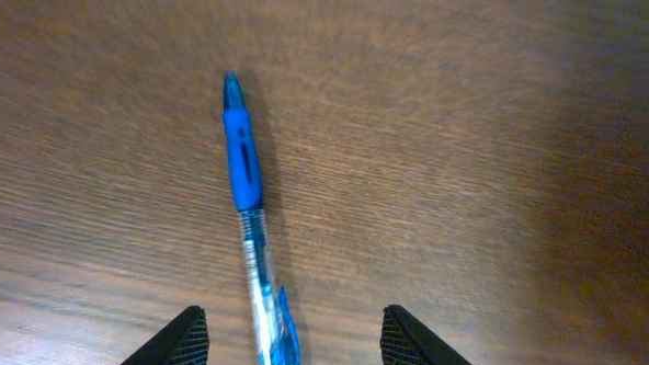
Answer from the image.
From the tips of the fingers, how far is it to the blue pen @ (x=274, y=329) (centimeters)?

4.6 centimeters

